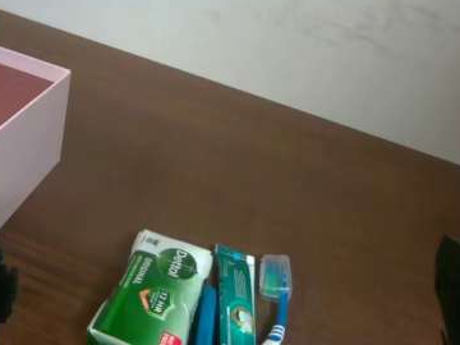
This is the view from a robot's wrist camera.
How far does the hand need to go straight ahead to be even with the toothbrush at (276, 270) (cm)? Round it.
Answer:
17 cm
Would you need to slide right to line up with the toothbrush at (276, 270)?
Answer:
Yep
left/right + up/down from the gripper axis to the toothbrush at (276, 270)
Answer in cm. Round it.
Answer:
Right by 5 cm; down by 17 cm
